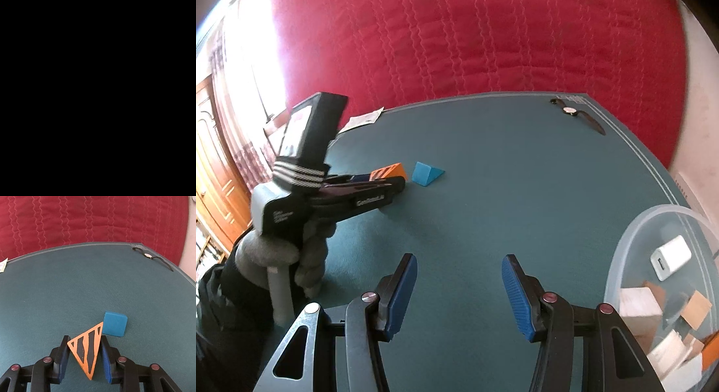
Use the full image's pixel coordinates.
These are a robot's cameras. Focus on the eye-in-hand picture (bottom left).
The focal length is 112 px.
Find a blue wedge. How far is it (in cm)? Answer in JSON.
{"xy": [114, 323], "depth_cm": 13.9}
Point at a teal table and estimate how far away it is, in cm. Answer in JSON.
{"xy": [31, 309], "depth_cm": 17.5}
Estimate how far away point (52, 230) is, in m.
0.345
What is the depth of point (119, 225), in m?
0.389
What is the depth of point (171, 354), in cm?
11.6
